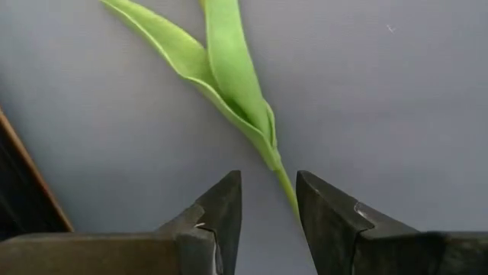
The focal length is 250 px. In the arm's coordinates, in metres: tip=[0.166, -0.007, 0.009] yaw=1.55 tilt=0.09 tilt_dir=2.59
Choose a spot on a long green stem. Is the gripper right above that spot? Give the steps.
Long green stem: pixel (288, 190)
Spot straight below the gripper: (264, 166)
Offset right in the picture ≈ 0.014 m
Offset up in the picture ≈ -0.015 m
Picture right, in the arm's axes = (cos(yaw), sin(yaw)) = (cos(1.55), sin(1.55)) = (0.021, 1.000)
Picture up, in the arm's axes = (-sin(yaw), cos(yaw)) = (-1.000, 0.021)
Move = offset right × picture right + offset up × picture up = 0.014 × (0.021, 1.000) + (-0.015) × (-1.000, 0.021) = (0.015, 0.014) m
Target = tip + move = (0.166, -0.007) + (0.015, 0.014) = (0.181, 0.007) m
Length of the move = √(0.015² + 0.014²) = 0.021 m
Lined up (within 0.02 m)? 0.021 ≥ 0.02, so no
